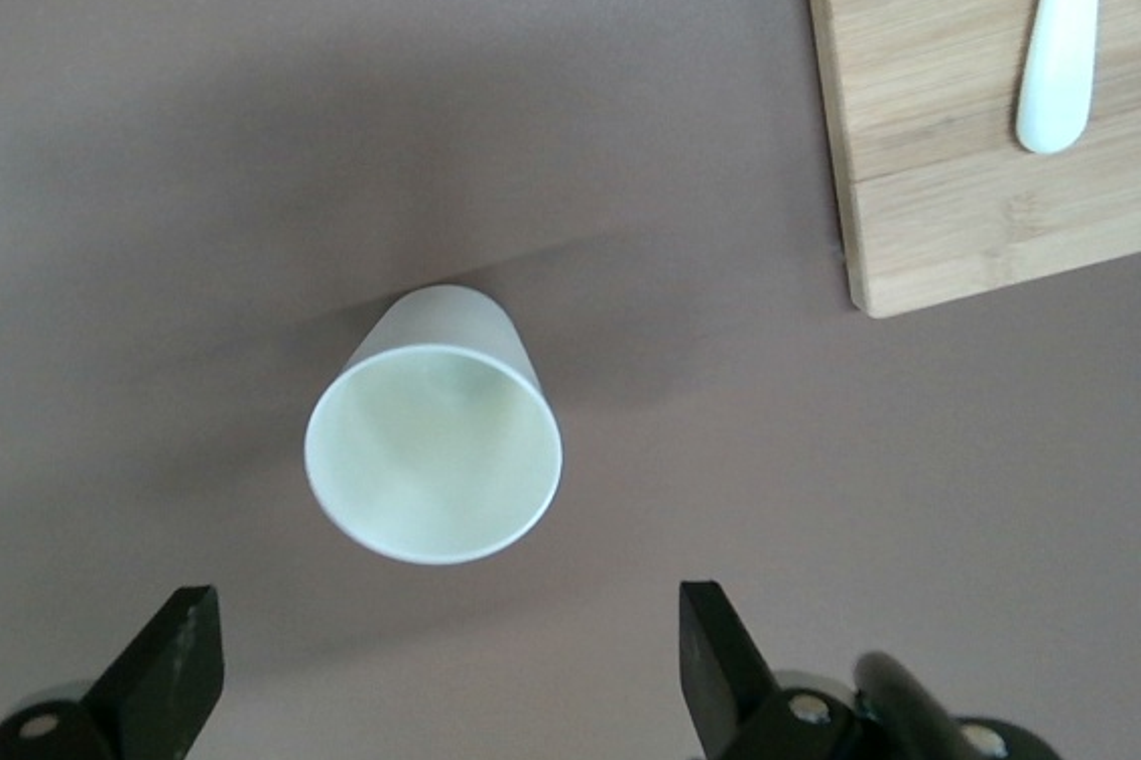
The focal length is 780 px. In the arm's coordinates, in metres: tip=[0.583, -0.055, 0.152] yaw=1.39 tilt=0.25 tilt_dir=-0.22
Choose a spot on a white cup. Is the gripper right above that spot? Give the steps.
White cup: pixel (430, 448)
Going straight down, the gripper lands at: (471, 327)
Error right in the image: about -0.015 m
Error up in the image: about -0.035 m
Image right, in the arm's axes = (cos(yaw), sin(yaw)) = (cos(1.39), sin(1.39)) = (0.180, 0.984)
Image up, in the arm's axes = (-sin(yaw), cos(yaw)) = (-0.984, 0.180)
Move = error right * image right + error up * image up = -0.015 * (0.180, 0.984) + (-0.035) * (-0.984, 0.180) = (0.032, -0.021) m
Target = tip + move = (0.583, -0.055) + (0.032, -0.021) = (0.615, -0.076) m
Distance to move = sqrt(0.032^2 + (-0.021)^2) = 0.038 m
Lined up (within 0.02 m)? 0.038 >= 0.02, so no
